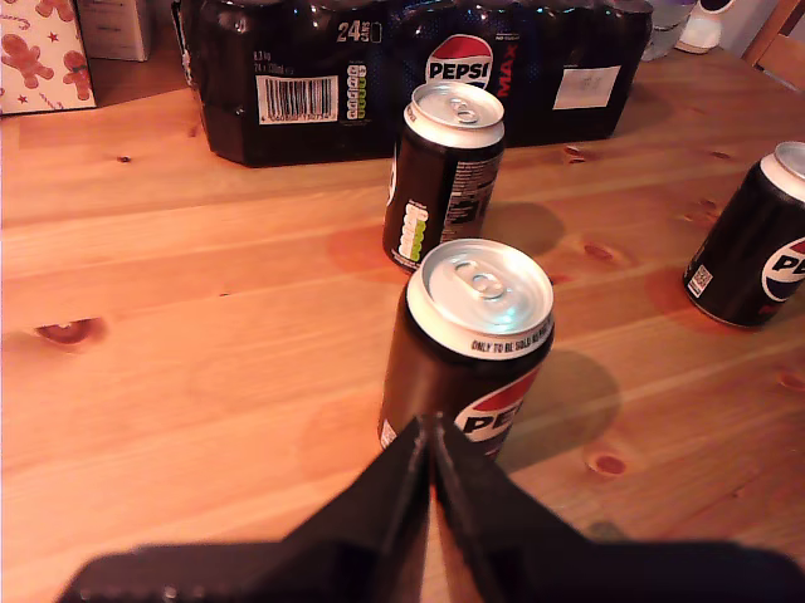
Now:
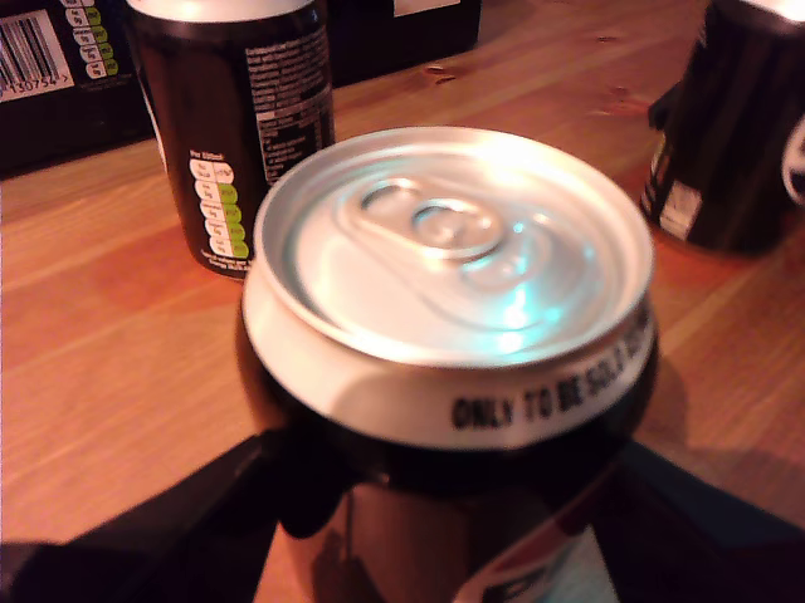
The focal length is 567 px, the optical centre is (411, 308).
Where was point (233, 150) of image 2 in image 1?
[432, 205]
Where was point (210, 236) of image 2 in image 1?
[401, 244]
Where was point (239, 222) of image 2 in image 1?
[420, 242]
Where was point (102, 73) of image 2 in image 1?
[355, 116]
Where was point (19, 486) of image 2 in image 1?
[282, 347]
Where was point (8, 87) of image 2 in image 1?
[302, 115]
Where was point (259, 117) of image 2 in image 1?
[453, 194]
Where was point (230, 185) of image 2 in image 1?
[424, 222]
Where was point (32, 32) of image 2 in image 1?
[326, 86]
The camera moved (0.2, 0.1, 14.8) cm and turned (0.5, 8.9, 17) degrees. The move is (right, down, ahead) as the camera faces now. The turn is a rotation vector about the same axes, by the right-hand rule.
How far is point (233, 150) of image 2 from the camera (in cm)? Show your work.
Same point in image 1: (432, 205)
Lens distortion: small
Without the rotation = (432, 205) rotated by (-0.5, -8.9, -17) degrees = (314, 220)
Parallax in x = 314 - 233 = 81 px
Pixels from centre = 314 - 411 = -97 px
Depth = (focal length * move right - pixels from centre * move ahead) / parallax = (567 * 0.2 - (-97) * 14.8) / 81 = (113.4 - (-1435.6)) / 81 = 1549 / 81 = 19.1 cm
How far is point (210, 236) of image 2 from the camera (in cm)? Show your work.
Same point in image 1: (401, 244)
Lens distortion: small
Without the rotation = (401, 244) rotated by (-0.5, -8.9, -17) degrees = (295, 267)
Parallax in x = 295 - 210 = 85 px
Pixels from centre = 295 - 411 = -116 px
Depth = (focal length * move right - pixels from centre * move ahead) / parallax = (567 * 0.2 - (-116) * 14.8) / 85 = (113.4 - (-1716.8)) / 85 = 1830.2 / 85 = 21.5 cm
